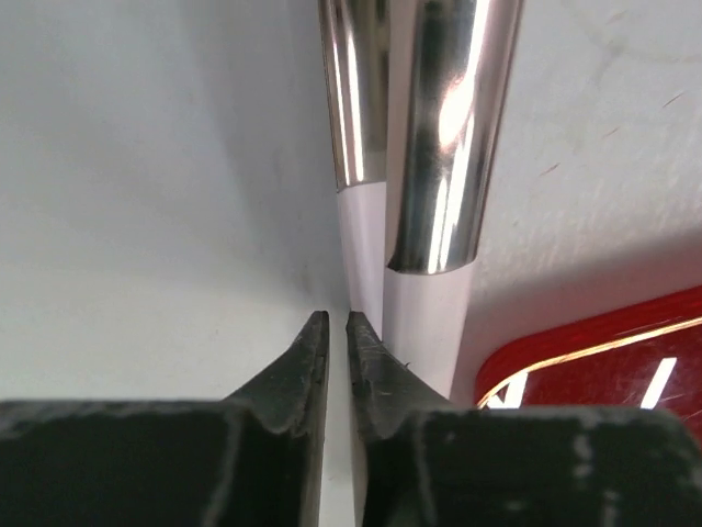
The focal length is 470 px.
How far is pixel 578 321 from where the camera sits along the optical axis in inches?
6.38

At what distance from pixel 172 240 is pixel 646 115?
0.139 metres

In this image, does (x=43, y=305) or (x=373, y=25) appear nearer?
(x=373, y=25)

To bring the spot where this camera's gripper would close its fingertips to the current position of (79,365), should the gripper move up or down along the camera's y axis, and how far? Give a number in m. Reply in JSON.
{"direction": "down", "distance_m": 0.019}

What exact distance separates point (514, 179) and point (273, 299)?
8.3 cm

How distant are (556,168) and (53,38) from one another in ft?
0.448

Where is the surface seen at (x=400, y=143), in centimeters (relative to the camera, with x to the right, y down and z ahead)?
(1.0, -2.3, 9.1)

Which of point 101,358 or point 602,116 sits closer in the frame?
point 602,116

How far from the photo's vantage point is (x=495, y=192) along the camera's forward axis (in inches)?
5.42

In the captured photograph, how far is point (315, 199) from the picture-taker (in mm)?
138

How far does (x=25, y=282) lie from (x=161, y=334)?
4.6 centimetres

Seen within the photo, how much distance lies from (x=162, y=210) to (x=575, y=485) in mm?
132

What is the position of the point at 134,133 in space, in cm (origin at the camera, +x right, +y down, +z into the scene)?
(-5.9, -3.5, 12.7)

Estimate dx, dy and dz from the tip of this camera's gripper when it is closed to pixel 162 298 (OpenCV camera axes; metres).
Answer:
(-0.057, -0.007, 0.005)

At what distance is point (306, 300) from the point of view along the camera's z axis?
156 millimetres

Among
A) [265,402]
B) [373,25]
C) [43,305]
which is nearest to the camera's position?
[265,402]

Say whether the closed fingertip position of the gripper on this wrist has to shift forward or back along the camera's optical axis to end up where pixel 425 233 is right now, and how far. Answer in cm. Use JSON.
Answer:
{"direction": "back", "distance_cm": 5.1}

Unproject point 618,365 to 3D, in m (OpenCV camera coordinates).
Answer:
(0.096, 0.036, 0.170)

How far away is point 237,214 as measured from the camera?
14.0 centimetres

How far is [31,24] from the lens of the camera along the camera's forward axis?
4.45 inches

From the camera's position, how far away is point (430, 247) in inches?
3.92

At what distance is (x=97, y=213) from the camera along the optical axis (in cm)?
13.9

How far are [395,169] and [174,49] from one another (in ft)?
0.219

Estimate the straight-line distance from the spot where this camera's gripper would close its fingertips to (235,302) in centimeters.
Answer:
3.5

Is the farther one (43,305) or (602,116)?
(43,305)

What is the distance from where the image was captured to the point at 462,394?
0.179 meters

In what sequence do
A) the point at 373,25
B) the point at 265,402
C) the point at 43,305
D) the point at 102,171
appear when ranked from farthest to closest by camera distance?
the point at 43,305, the point at 102,171, the point at 373,25, the point at 265,402
